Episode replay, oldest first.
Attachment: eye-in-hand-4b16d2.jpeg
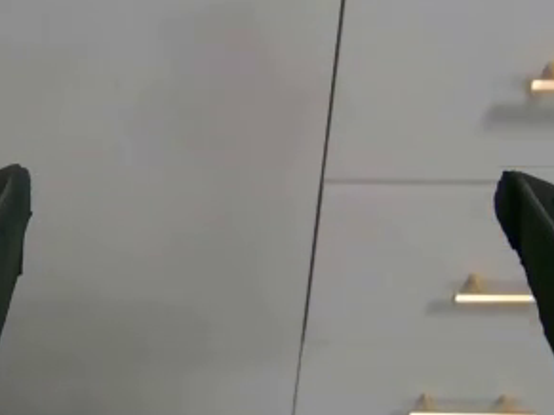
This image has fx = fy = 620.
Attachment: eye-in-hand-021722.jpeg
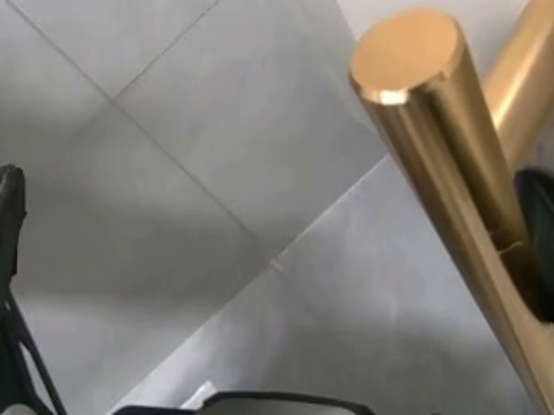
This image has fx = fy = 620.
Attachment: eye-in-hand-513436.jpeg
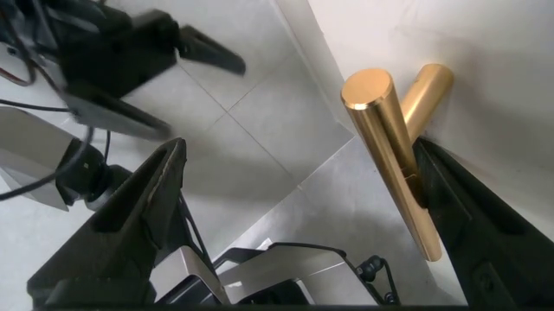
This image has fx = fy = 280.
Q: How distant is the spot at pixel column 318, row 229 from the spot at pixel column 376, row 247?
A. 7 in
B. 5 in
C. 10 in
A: A
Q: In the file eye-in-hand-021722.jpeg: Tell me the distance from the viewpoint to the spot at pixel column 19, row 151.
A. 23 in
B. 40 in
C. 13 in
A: A
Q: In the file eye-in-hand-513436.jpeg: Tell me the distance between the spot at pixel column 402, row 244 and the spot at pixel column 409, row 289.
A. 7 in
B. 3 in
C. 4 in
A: C
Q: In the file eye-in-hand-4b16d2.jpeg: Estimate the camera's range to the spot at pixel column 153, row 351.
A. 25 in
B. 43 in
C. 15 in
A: A
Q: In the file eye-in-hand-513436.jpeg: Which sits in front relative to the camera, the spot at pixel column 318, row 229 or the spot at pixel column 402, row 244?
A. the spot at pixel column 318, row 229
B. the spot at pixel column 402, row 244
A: B
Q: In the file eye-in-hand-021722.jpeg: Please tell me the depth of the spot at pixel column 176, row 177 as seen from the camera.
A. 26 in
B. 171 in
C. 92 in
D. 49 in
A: A
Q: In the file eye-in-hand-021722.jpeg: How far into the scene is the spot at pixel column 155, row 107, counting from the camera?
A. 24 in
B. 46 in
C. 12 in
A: A
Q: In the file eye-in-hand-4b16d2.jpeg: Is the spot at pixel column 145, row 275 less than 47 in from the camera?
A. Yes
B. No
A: A
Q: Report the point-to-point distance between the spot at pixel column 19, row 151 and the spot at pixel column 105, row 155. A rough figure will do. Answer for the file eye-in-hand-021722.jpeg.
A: 3 in.
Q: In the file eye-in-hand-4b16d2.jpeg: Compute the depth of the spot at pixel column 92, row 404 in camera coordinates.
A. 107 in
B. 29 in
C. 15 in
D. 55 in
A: B
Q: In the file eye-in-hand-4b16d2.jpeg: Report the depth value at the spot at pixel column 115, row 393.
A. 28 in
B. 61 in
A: A
